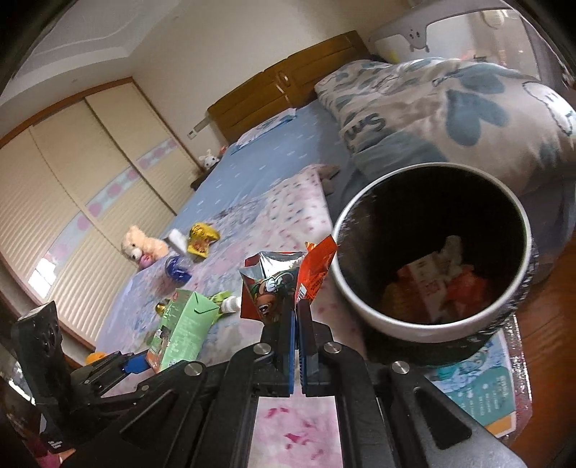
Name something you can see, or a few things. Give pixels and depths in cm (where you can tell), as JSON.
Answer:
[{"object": "bin", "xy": [364, 299]}, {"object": "teddy bear", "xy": [142, 247], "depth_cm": 67.2}, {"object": "orange Ovaltine wrapper", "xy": [288, 284], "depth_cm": 13.5}]

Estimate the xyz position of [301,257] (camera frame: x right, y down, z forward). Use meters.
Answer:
(0.006, 0.007, 0.146)

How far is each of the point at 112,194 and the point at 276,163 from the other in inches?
62.35

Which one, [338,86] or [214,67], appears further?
[214,67]

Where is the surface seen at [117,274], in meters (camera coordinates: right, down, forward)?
(-1.355, 0.209, 1.314)

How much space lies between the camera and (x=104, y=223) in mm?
1300

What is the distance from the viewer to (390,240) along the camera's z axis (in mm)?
279

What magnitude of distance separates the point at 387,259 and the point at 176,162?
8.677 feet

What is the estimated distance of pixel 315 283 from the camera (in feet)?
0.469

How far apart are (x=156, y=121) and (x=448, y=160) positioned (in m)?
2.919

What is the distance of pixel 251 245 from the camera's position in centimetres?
35.2

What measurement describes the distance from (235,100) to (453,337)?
2498 millimetres

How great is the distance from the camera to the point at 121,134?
60.01 inches

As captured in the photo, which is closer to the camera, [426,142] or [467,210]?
[467,210]

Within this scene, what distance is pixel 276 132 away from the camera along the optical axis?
1.502 metres

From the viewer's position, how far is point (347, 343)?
0.168m

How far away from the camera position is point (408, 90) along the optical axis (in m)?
0.334
